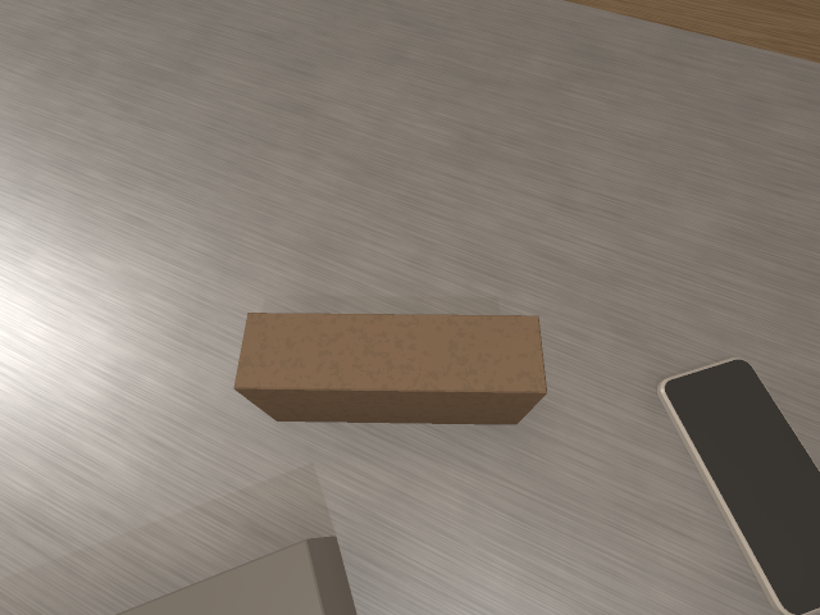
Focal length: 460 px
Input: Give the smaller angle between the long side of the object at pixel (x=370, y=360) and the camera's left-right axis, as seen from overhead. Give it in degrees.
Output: 1
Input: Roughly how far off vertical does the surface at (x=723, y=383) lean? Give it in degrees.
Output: 90
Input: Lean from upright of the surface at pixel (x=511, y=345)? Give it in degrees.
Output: 90
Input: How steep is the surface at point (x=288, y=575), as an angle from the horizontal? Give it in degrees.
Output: 0
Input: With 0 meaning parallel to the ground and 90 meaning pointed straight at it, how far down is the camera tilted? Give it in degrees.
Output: 64
